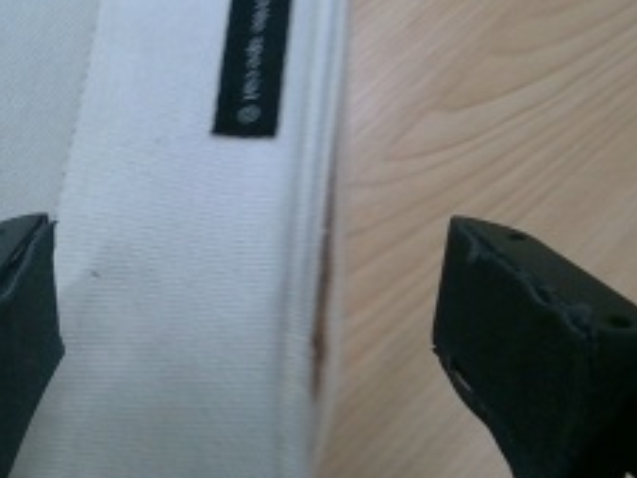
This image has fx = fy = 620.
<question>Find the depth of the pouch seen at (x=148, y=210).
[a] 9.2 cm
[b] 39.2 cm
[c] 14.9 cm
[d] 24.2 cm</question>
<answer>c</answer>
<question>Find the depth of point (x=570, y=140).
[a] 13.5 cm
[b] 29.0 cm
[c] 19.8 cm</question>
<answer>c</answer>
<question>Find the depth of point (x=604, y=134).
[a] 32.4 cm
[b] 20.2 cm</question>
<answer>b</answer>
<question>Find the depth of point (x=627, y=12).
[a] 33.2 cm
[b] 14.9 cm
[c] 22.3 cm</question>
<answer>c</answer>
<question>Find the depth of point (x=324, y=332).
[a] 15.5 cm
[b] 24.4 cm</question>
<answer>a</answer>
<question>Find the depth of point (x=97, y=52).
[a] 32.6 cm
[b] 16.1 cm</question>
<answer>b</answer>
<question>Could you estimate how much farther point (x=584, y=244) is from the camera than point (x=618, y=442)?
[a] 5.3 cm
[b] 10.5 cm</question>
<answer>b</answer>
